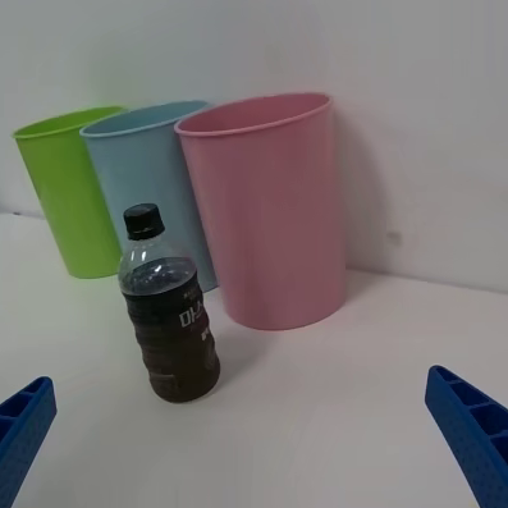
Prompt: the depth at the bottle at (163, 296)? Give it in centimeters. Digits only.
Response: 41.7

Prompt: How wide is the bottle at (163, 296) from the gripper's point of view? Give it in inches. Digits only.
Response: 2.5

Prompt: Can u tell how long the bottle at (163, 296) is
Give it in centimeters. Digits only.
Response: 18.3

